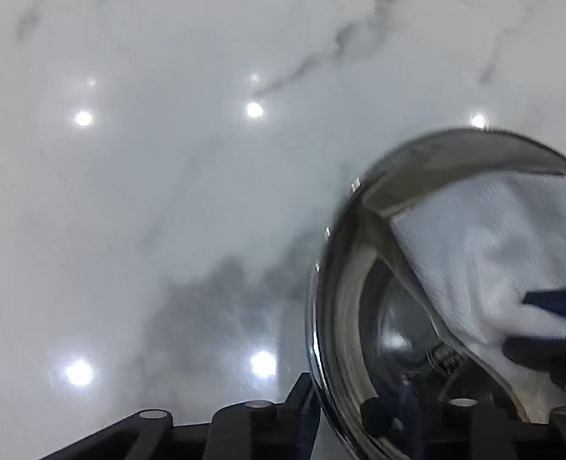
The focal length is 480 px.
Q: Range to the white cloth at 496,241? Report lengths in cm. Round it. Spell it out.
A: Seventeen centimetres
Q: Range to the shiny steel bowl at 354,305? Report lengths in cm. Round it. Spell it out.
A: Fifteen centimetres
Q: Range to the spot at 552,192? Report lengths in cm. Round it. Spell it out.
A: Sixteen centimetres
